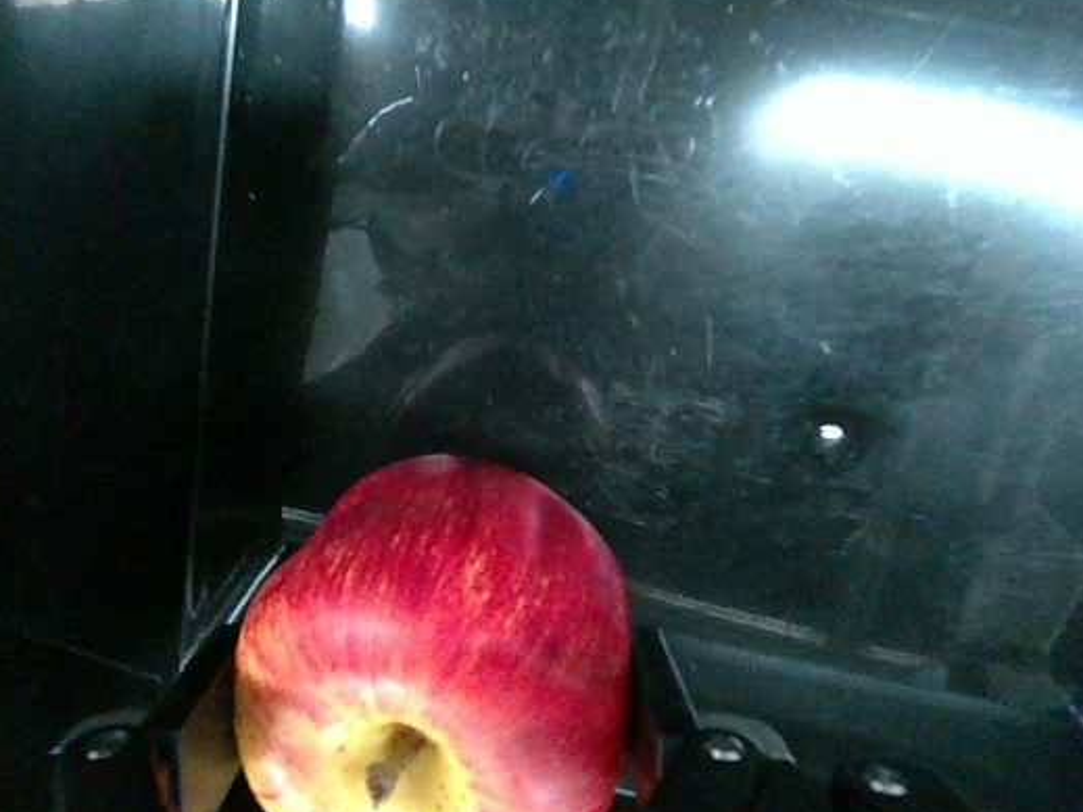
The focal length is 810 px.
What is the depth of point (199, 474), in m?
0.206
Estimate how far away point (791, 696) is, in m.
0.205
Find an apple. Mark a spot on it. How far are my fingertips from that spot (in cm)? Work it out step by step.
Where the fingertips would meet: at (438, 686), depth ~ 16.4 cm
Apple: at (435, 675), depth ~ 12.1 cm
Ahead = object depth - fingertip depth = 12.1 - 16.4 = -4.3 cm
Right of the fingertips ~ 0.2 cm
Down from the fingertips ~ -1.8 cm
Total distance = sqrt(ahead**2 + right**2 + down**2) = sqrt((-4.3)**2 + 0.2**2 + (-1.8)**2) = 4.7 cm
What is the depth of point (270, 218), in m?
0.185
